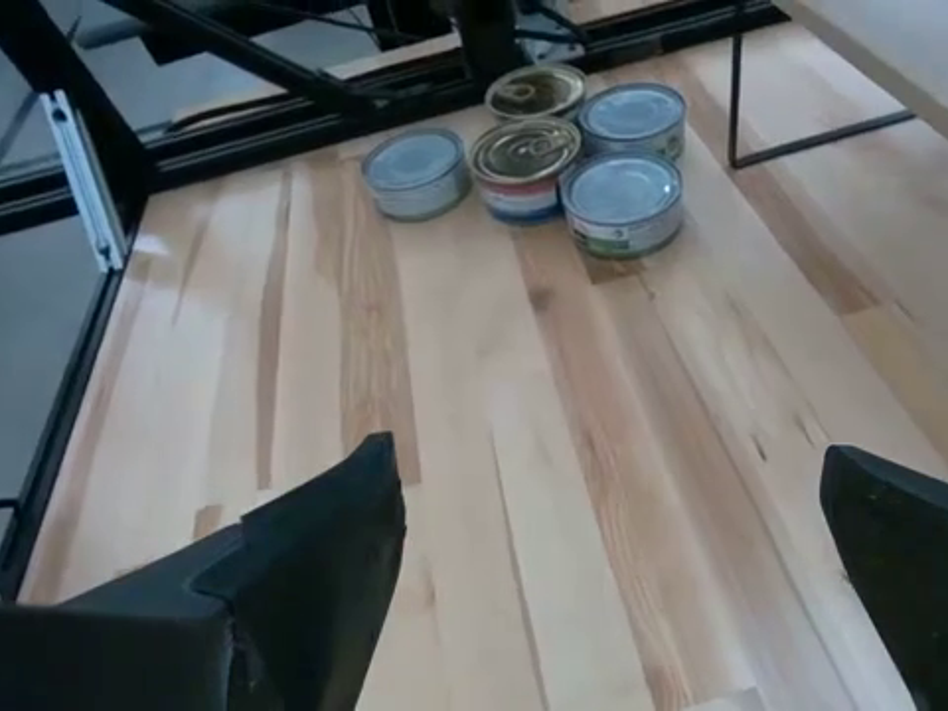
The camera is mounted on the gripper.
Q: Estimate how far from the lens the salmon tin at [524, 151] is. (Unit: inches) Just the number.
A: 19.2
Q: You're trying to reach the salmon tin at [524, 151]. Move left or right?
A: left
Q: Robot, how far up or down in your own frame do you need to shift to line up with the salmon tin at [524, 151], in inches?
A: up by 1.4
